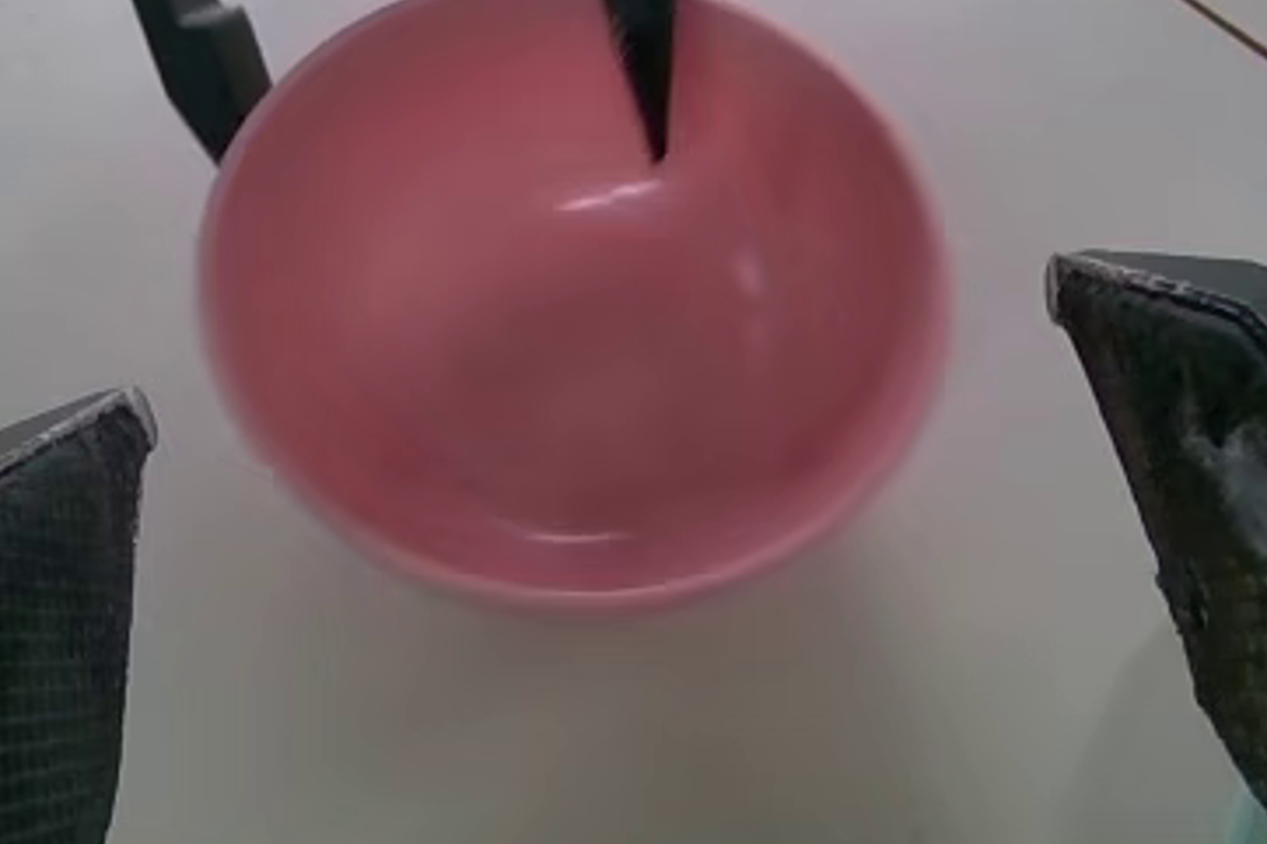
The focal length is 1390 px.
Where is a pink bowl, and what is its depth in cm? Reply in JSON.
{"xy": [572, 372], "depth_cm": 27.3}
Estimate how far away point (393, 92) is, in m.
0.267
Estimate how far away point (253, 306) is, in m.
0.244
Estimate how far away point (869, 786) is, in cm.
23.3
